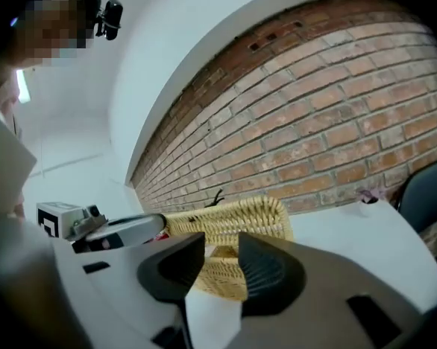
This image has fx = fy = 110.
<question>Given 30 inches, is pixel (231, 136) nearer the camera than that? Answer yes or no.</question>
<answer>Yes</answer>
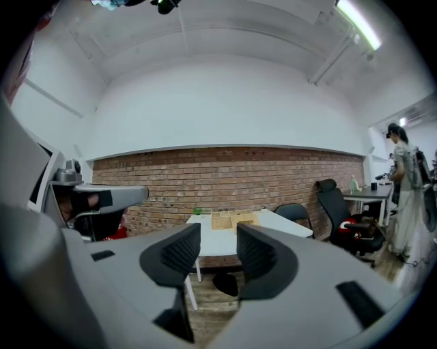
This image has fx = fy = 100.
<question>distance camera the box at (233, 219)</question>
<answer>24.4 inches</answer>
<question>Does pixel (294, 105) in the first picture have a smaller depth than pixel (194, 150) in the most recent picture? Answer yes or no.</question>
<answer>Yes</answer>
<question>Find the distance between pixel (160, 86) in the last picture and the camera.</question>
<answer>37.2 inches</answer>
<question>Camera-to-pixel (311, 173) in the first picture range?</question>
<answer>11.4 inches</answer>
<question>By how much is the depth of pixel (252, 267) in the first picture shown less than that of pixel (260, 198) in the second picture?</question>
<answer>37.0 inches</answer>
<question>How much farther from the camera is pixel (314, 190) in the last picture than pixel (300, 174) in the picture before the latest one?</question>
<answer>28.8 inches</answer>
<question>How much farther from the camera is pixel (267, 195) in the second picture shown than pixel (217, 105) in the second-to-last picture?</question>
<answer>23.6 inches</answer>
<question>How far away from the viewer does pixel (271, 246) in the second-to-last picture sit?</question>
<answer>2.7 inches</answer>
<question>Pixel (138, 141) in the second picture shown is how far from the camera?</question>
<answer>35.1 inches</answer>
